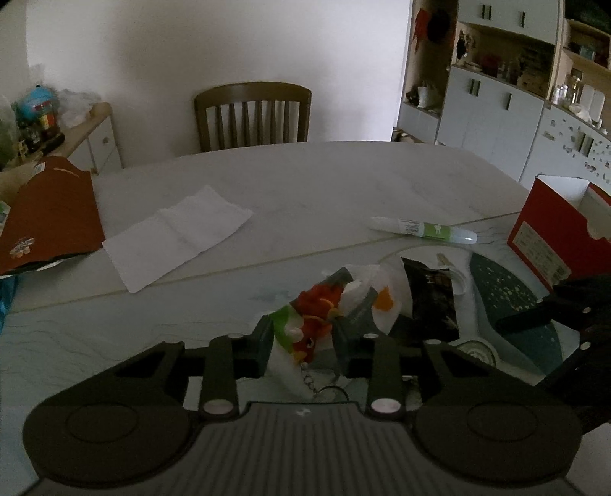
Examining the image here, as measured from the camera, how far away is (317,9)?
800 millimetres

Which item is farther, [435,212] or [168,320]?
[435,212]

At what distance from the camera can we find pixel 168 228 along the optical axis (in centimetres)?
30.9

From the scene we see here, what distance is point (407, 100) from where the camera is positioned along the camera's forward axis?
2.587 meters

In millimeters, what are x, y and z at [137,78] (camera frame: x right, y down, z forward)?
(-598, -638, 766)

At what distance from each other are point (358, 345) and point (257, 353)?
0.037 m

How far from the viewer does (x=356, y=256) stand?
289mm

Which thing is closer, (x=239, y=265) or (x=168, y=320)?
(x=168, y=320)

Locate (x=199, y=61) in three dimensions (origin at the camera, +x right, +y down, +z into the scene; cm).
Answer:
(-37.3, -70.2, 82.0)

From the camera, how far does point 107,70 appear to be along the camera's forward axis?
68.9cm

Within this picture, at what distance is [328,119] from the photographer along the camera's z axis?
115.8 cm

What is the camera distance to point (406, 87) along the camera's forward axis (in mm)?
2512

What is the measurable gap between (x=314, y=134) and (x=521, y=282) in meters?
1.090

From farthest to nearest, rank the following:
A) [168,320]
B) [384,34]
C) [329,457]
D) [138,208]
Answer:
[384,34], [138,208], [168,320], [329,457]

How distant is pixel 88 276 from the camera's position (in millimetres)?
245

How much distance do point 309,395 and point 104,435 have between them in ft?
0.482

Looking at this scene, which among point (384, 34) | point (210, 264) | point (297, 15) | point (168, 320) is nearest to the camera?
point (168, 320)

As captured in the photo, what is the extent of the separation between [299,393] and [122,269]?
21.8 centimetres

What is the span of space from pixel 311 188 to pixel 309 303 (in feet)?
0.816

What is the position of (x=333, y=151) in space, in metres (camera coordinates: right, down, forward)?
(0.056, -0.184, 0.486)

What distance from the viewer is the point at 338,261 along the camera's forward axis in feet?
0.927

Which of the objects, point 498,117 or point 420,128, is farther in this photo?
point 420,128

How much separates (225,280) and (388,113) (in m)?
1.283
